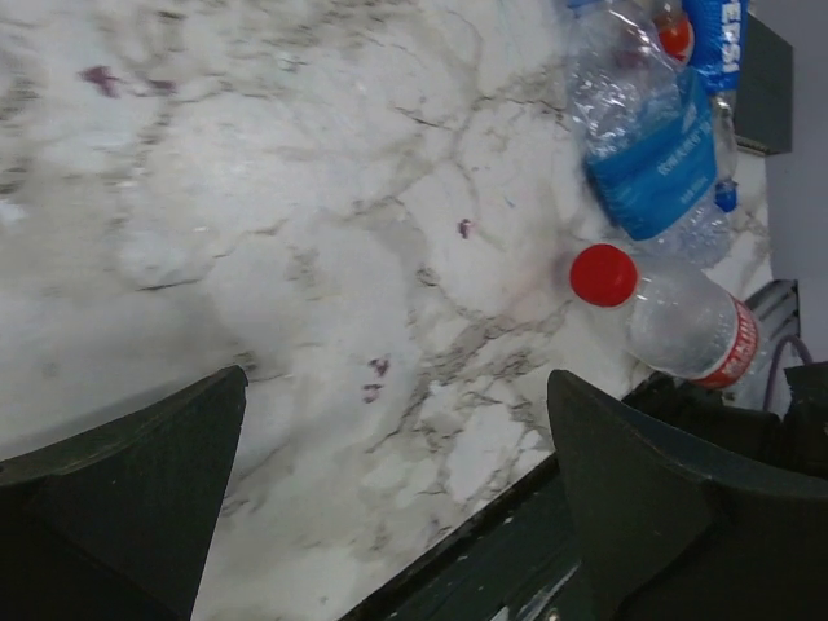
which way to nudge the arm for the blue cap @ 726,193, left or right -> right
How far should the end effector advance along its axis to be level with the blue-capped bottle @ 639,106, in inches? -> 7.7 in
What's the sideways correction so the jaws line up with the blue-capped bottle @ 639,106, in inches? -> right 5.3 in
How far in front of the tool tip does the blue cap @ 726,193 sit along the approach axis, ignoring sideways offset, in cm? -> 23.2 cm
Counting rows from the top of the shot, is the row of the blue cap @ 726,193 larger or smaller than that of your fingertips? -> smaller
